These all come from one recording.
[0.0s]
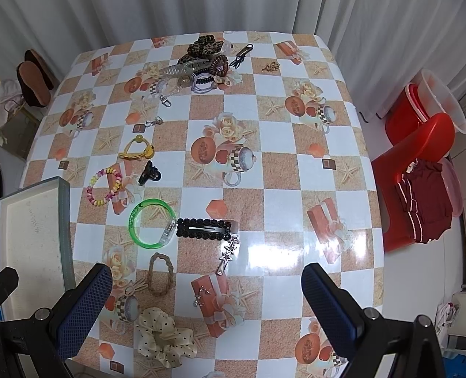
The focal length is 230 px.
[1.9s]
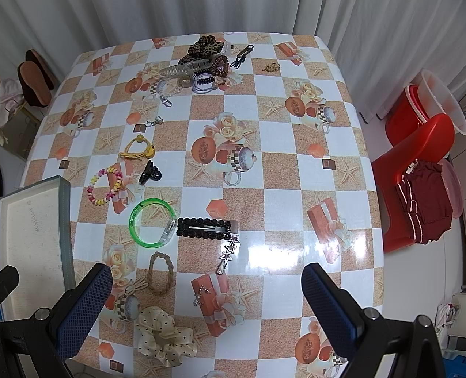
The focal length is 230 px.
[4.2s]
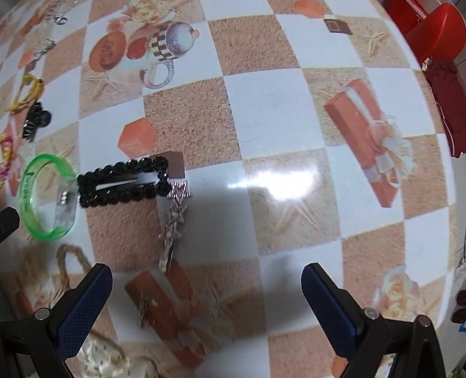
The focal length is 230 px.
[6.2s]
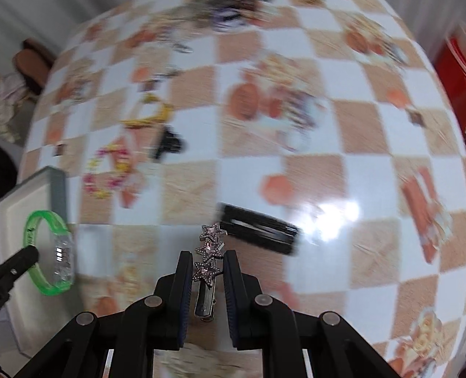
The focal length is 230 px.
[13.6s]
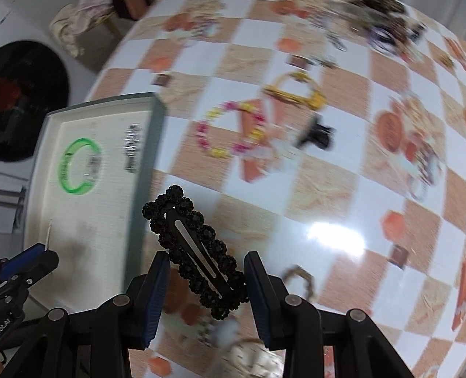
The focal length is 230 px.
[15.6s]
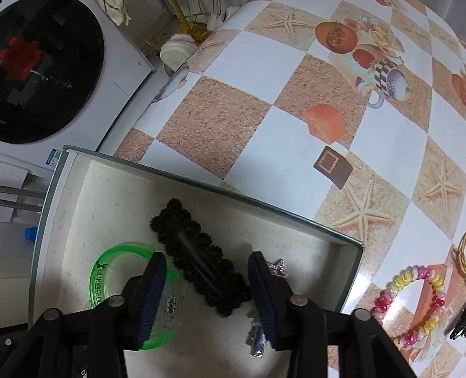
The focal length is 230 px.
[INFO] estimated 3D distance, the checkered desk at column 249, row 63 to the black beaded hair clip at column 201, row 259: 15.3 cm
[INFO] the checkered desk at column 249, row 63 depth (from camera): 16.3 cm
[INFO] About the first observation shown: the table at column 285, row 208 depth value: 33.9 cm
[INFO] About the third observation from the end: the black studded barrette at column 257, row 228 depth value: 20.4 cm
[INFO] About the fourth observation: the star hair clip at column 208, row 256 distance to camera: 12.9 cm
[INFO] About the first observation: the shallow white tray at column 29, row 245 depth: 28.8 cm
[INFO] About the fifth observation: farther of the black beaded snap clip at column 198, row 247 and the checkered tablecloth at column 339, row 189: The checkered tablecloth
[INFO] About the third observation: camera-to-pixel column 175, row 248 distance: 14.8 cm
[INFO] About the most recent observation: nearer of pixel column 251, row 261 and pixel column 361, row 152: Pixel column 251, row 261
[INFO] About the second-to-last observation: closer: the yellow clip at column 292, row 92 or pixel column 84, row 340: Pixel column 84, row 340
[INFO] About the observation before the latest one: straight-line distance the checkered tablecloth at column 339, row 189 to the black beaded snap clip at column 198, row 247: 15.2 cm
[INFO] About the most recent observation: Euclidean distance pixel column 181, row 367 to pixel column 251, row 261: 10.2 cm
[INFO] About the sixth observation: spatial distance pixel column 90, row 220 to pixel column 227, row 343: 14.0 cm
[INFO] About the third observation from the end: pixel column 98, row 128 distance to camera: 26.5 cm
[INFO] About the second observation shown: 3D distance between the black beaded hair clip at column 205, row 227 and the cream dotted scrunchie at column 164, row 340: 17.5 cm
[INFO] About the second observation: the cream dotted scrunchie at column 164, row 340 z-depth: 24.3 cm
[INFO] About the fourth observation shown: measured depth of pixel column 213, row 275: 12.6 cm
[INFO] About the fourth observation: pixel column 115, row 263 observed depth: 22.0 cm
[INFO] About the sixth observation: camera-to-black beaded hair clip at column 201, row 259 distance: 12.8 cm
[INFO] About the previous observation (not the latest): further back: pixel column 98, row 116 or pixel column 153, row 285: Pixel column 98, row 116
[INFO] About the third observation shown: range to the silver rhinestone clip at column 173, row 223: 14.9 cm
